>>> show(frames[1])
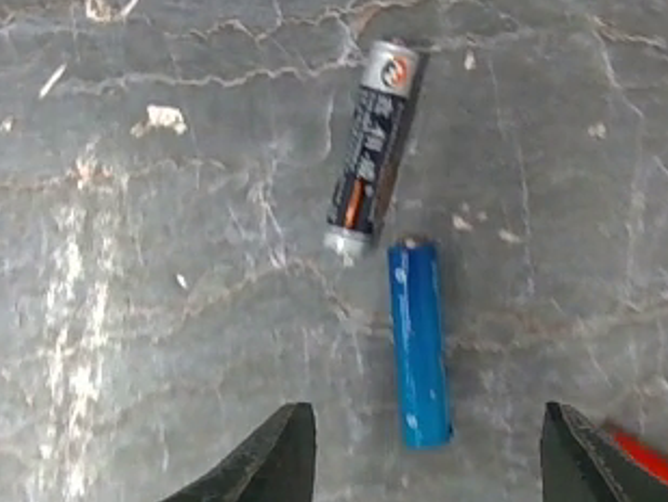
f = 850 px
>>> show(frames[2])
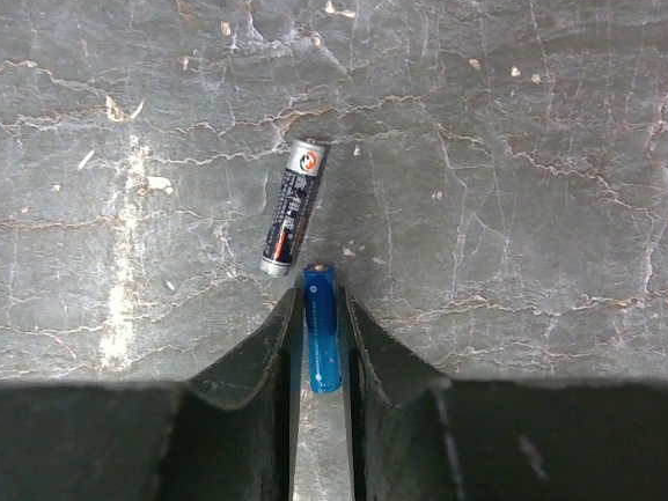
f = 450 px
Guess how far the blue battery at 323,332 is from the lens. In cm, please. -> 14.7 centimetres.
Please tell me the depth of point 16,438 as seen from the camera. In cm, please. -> 3.2 centimetres.
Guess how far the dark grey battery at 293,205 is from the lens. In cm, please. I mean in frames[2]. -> 13.7 centimetres.
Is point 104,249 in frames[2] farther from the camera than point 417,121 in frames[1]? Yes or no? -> No.
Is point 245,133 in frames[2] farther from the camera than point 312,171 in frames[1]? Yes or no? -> No.
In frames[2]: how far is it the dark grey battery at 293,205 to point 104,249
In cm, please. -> 6.4 centimetres.
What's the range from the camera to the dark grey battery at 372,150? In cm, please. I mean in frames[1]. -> 16.9 centimetres.
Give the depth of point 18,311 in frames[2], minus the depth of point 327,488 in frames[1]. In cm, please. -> -3.9 centimetres.
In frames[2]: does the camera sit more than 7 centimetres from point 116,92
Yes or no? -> Yes.
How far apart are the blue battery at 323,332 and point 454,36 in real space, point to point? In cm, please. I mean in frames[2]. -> 10.1 centimetres.
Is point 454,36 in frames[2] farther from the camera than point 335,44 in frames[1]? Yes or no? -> No.
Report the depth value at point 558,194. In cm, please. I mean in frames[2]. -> 15.2 centimetres.
